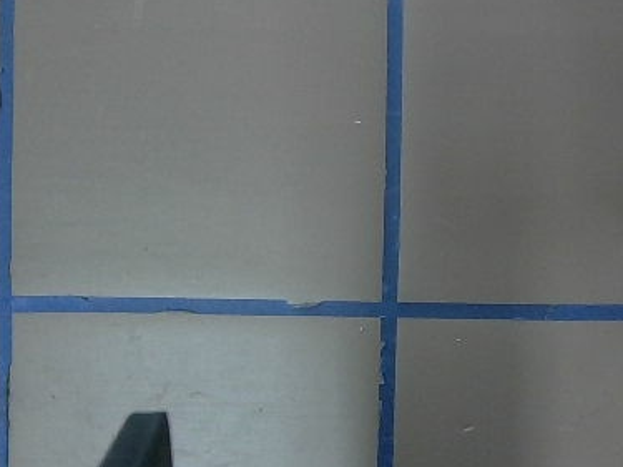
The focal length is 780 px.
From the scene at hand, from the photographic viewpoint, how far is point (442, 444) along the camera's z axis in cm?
47.7

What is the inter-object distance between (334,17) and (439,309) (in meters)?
0.190

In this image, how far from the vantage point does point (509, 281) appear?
473 mm

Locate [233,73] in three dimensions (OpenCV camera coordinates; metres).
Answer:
(-0.048, -0.098, 0.479)

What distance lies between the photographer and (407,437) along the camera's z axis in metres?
0.478

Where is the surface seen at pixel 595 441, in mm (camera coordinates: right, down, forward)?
(176, 129, 473)

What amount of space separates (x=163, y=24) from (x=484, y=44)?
0.644 ft

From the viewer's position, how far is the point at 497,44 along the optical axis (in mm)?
472

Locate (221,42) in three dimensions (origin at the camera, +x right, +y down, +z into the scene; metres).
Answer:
(-0.055, -0.117, 0.479)

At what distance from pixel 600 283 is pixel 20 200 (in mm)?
360

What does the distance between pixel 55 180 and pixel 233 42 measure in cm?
13.8

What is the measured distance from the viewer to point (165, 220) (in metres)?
0.482

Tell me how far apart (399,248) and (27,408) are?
25.0cm

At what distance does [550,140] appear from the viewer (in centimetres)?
47.1

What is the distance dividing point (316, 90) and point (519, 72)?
0.409 ft

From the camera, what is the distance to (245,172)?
480mm

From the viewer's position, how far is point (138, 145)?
0.482 meters

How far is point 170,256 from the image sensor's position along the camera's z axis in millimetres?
483
